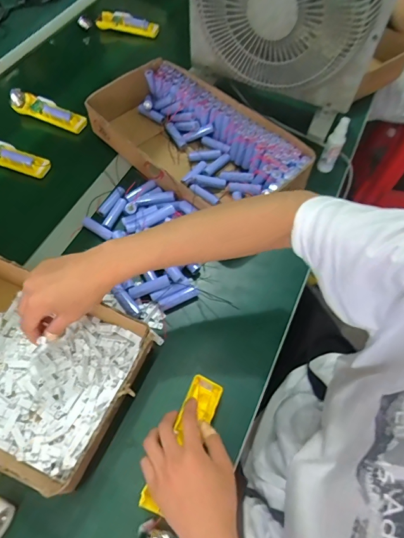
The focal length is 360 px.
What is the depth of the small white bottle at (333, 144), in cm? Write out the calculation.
Edge pixels: (347, 116), (321, 172)
Actual size: about 12.0 cm
Size in pixels = sqrt((347 - 321)^2 + (172 - 116)^2) = 62 px
Depth = focal length * actual size / size in pixels = 360 * 12.0 / 62 = 69.7 cm
